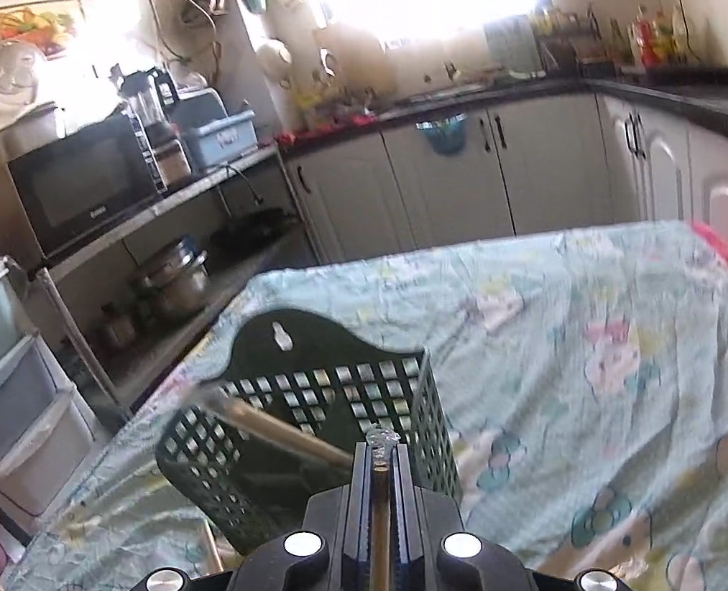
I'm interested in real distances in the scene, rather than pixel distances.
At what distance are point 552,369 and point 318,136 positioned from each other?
1535mm

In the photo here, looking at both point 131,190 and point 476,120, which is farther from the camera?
point 476,120

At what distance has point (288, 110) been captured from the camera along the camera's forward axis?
6.634ft

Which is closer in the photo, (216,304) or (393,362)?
(393,362)

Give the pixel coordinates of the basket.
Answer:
[327, 445]

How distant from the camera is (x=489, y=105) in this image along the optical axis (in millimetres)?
1437

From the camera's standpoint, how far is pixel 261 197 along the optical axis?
1845 millimetres

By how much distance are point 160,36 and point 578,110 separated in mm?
1748

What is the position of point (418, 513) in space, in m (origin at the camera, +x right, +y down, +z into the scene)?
(0.011, 0.045, 0.084)

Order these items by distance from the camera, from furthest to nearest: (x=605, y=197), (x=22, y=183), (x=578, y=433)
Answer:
(x=605, y=197), (x=22, y=183), (x=578, y=433)

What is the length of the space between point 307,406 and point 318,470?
0.081 metres

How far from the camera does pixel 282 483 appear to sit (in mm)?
222

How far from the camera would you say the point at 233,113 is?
1891mm

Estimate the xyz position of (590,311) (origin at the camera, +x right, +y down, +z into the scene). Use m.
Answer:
(0.231, 0.011, 0.411)

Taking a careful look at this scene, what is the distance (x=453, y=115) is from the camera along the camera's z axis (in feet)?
4.870

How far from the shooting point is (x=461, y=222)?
1.693m

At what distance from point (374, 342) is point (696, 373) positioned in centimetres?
33.8

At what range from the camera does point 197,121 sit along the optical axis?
1.576 metres
